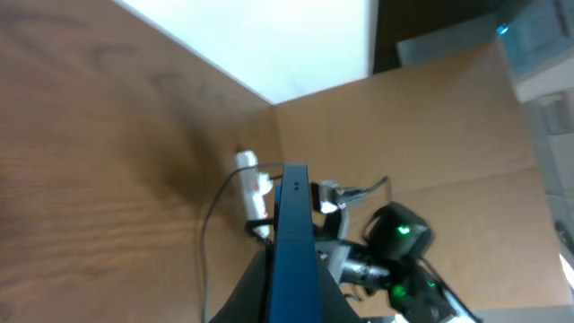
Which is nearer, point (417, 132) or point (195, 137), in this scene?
point (195, 137)

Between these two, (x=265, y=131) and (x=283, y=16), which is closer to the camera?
(x=283, y=16)

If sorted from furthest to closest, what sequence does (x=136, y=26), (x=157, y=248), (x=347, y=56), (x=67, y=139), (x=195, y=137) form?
(x=347, y=56), (x=195, y=137), (x=136, y=26), (x=157, y=248), (x=67, y=139)

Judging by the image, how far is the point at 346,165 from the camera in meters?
1.041

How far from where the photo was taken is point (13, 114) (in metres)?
0.250

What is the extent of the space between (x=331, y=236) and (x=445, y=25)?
0.867m

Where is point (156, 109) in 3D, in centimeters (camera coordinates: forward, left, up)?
(44.1, 20.2, 7.9)

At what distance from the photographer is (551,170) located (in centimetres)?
262.0

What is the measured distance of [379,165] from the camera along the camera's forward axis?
1.006 meters

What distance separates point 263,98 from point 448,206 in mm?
718

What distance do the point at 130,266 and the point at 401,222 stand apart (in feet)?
1.098

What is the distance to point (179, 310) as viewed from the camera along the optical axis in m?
0.396

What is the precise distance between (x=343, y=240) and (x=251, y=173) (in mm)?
362

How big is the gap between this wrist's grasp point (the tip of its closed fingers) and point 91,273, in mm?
286

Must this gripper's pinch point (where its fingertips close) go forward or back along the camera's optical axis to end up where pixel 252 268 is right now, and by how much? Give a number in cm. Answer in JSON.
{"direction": "back", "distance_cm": 1.8}

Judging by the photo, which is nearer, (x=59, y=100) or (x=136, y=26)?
(x=59, y=100)

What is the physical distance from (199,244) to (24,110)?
0.970ft

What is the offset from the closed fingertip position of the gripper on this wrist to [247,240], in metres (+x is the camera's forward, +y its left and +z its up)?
(0.557, 0.093, -0.143)

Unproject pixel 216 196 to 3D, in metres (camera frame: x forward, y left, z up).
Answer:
(0.565, 0.141, -0.066)

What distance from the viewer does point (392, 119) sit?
0.992 meters

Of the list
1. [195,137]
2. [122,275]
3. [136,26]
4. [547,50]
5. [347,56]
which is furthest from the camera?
[547,50]

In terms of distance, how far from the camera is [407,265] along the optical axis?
391 millimetres

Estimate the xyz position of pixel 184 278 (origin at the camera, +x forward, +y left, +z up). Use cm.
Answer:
(42.0, 15.2, -16.9)

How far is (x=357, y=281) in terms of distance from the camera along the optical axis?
39.6 cm

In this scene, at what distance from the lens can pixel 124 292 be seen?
318 millimetres

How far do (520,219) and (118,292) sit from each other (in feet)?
3.455

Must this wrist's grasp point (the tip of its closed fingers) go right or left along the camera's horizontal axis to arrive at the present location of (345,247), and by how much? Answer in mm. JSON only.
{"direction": "right", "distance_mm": 70}
